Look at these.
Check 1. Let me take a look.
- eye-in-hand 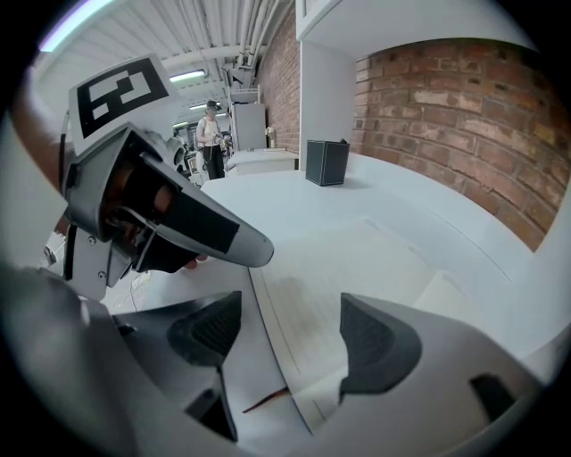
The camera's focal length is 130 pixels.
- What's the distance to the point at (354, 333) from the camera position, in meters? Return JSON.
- {"answer_m": 0.064}
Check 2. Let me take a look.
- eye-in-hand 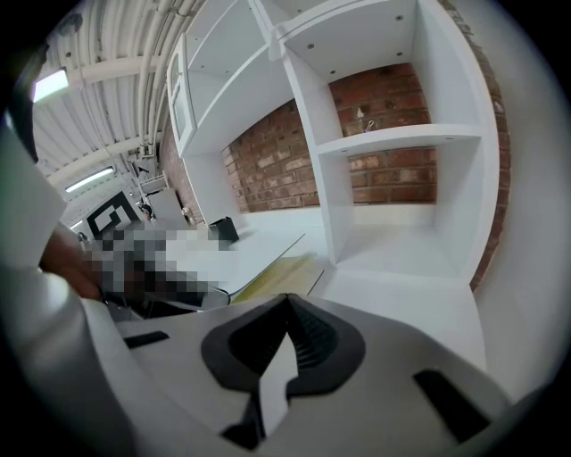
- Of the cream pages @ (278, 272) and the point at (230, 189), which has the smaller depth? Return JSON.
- {"answer": "cream pages @ (278, 272)"}
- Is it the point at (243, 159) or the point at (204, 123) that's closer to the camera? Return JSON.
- {"answer": "point at (204, 123)"}
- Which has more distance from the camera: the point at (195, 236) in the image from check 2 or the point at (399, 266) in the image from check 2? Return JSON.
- {"answer": "point at (195, 236) in the image from check 2"}
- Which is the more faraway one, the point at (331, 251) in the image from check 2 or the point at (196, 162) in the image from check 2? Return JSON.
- {"answer": "point at (196, 162) in the image from check 2"}
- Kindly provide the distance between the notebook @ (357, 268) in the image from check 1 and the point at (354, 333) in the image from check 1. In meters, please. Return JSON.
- {"answer_m": 0.088}
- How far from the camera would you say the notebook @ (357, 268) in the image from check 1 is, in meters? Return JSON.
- {"answer_m": 0.140}
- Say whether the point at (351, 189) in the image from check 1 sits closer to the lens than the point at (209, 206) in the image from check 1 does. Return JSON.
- {"answer": false}
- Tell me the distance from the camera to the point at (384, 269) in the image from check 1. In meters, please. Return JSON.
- {"answer_m": 0.136}
